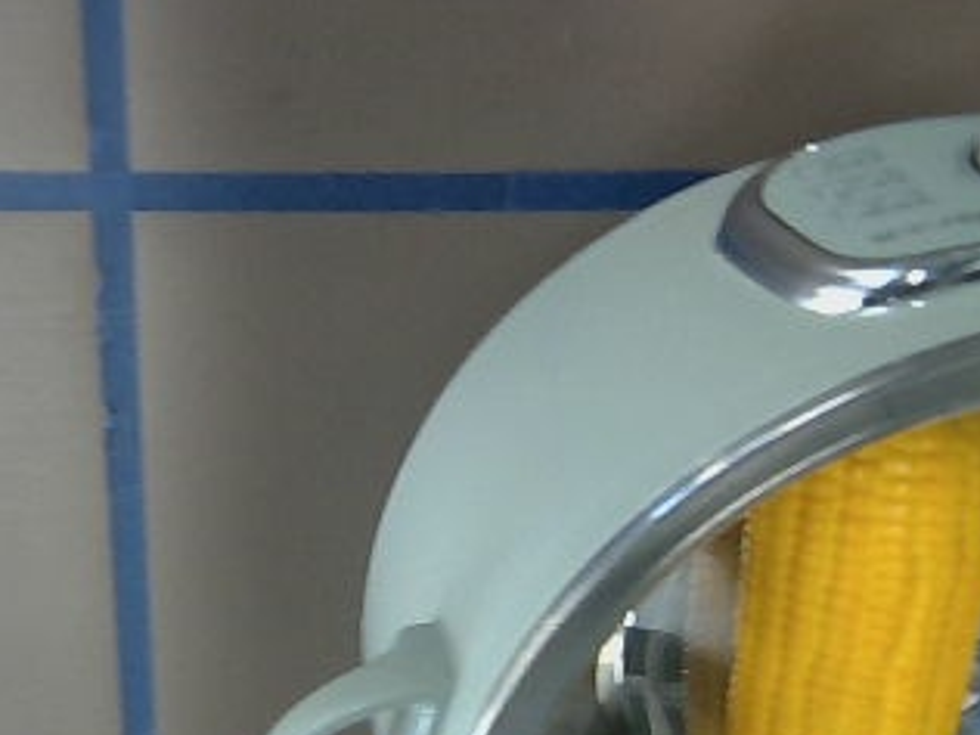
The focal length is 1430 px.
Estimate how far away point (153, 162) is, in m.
0.35
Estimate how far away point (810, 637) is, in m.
0.30
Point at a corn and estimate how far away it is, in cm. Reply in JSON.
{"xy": [869, 559], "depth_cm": 28.7}
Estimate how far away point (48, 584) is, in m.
0.40
